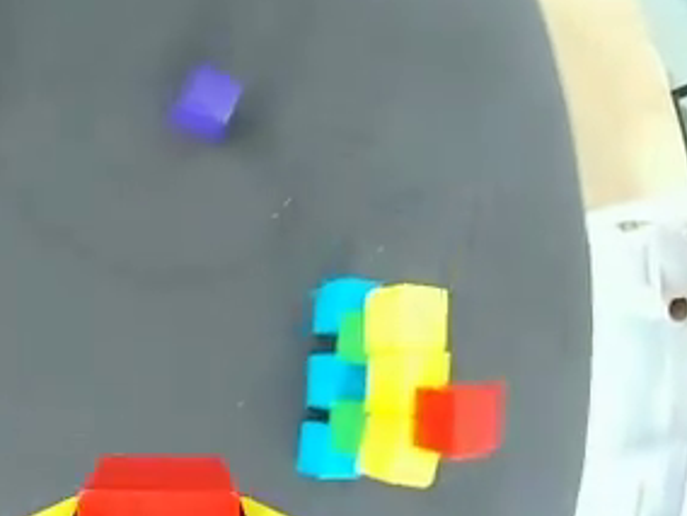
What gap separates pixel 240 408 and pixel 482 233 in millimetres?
236

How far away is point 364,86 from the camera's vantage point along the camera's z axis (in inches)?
14.53

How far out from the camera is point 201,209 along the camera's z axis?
28.8 centimetres

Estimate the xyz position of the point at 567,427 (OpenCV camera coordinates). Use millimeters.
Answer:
(223, 146, 436)

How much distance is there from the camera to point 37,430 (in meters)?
0.220

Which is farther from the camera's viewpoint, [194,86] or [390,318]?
[194,86]

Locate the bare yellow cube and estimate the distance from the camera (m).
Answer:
(410,325), 0.240 m

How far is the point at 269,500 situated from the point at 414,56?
35.0 cm

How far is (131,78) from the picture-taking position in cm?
28.0

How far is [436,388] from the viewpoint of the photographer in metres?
0.228

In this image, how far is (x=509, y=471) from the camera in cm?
38.9

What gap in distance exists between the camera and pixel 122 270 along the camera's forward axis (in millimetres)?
259

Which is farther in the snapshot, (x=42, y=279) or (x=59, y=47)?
(x=59, y=47)

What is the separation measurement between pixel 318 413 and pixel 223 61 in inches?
9.12

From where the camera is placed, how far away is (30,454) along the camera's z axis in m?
0.216

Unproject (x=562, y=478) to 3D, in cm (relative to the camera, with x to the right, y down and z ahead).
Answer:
(22.4, 19.3, 42.8)

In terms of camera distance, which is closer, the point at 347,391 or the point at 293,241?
the point at 347,391

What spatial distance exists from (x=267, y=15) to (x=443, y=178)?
17.5 cm
